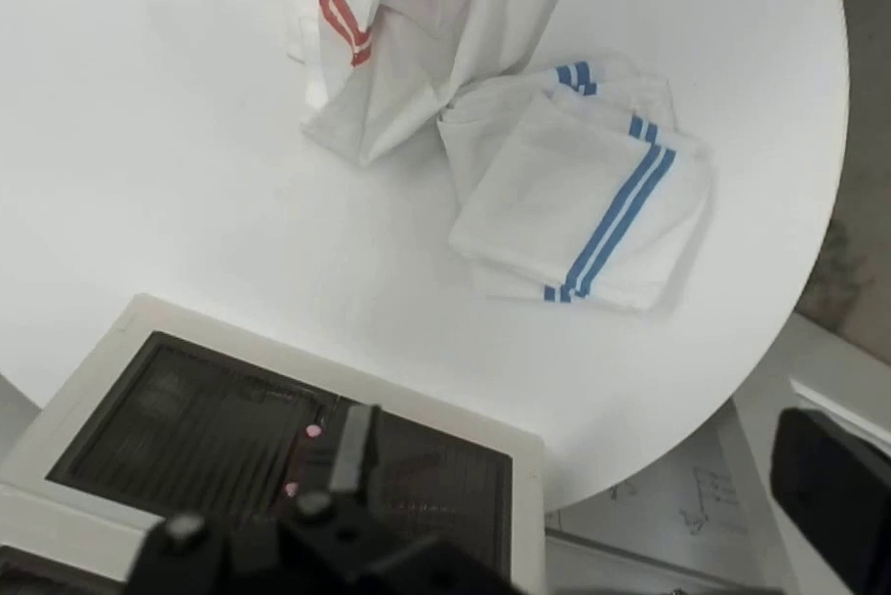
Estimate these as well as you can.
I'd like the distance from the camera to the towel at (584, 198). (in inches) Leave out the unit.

23.4

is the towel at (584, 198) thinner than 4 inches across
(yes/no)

No

